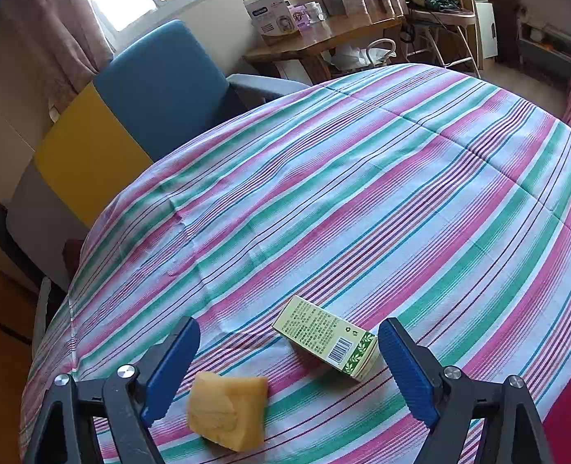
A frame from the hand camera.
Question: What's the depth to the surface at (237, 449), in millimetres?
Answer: Close to 121 mm.

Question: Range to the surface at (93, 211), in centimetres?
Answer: About 74.3 cm.

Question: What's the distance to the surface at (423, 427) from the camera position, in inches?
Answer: Approximately 4.3 in.

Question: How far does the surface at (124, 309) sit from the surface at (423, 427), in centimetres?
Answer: Around 37.8 cm.

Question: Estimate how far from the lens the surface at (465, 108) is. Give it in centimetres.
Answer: About 25.6 cm.

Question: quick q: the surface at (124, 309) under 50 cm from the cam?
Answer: Yes

